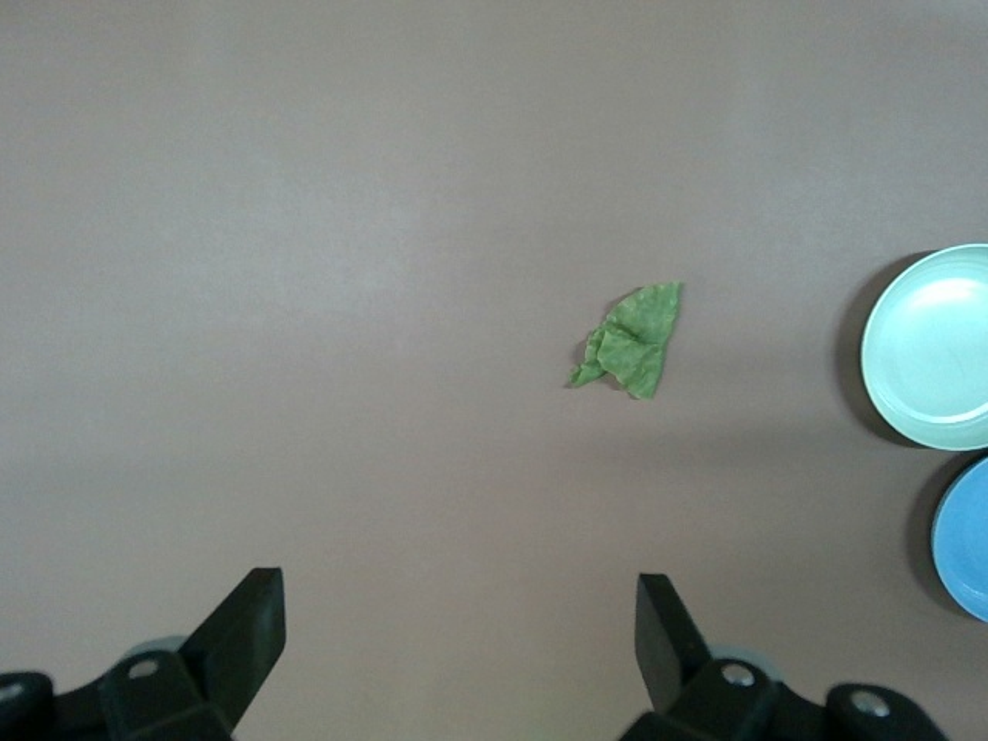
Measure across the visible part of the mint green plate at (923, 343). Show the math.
True size ≈ 17.9 cm
Opposite edges: (924, 258), (924, 443)
Size in pixels = 443 - 258 = 185 px
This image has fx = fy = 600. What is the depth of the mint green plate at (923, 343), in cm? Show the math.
Depth = focal length * true size / size in pixels = 600 * 17.9 / 185 = 58.1 cm
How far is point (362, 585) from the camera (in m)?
0.646
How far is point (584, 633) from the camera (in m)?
0.645
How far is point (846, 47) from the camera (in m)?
0.555
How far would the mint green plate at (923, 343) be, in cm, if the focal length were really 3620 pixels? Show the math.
Depth = focal length * true size / size in pixels = 3620 * 17.9 / 185 = 350.3 cm
